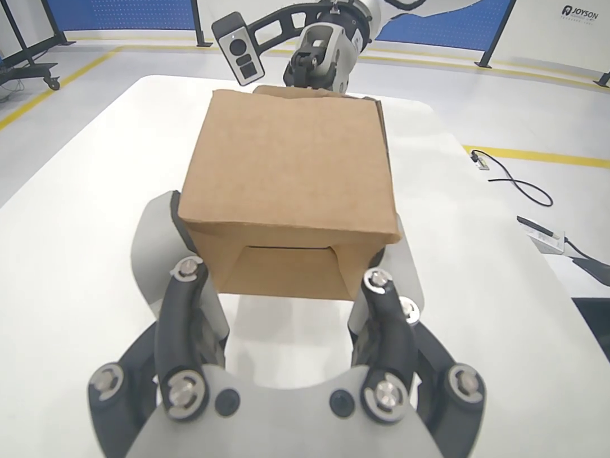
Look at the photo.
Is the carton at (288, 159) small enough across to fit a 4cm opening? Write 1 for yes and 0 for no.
0

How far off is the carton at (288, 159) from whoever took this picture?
10.9cm

